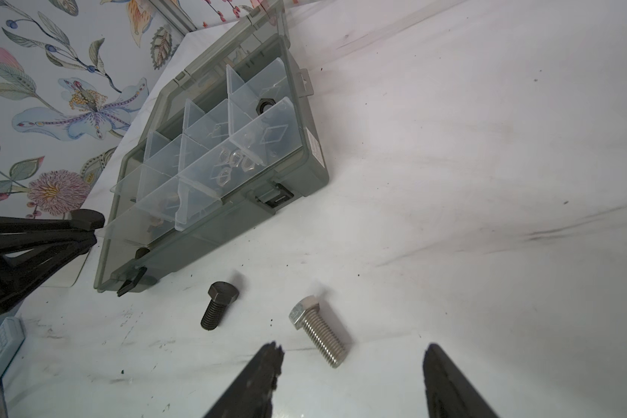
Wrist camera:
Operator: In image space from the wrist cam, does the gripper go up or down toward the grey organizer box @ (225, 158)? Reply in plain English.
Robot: Head up to aim at the grey organizer box.
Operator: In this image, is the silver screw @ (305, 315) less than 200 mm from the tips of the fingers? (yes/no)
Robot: yes
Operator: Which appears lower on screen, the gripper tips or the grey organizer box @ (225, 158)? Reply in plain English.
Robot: In the image, the gripper tips appear lower than the grey organizer box @ (225, 158).
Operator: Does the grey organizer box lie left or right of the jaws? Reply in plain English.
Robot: Easy: left.
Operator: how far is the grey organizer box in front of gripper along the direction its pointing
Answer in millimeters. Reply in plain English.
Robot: The grey organizer box: 203 mm.
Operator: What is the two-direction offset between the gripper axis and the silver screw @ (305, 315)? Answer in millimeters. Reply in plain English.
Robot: You'd move 30 mm to the left and 65 mm down.
